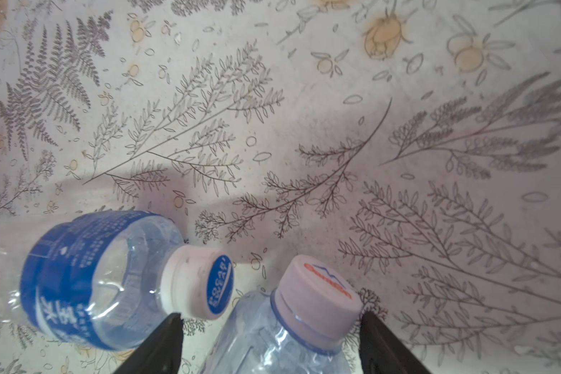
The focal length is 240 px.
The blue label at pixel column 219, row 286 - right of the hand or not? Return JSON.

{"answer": false}

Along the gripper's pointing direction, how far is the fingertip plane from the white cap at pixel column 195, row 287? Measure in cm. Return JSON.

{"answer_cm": 1.1}

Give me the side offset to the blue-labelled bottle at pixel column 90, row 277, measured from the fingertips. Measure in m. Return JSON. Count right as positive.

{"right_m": -0.076}

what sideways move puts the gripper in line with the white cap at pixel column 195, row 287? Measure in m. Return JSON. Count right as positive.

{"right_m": -0.033}

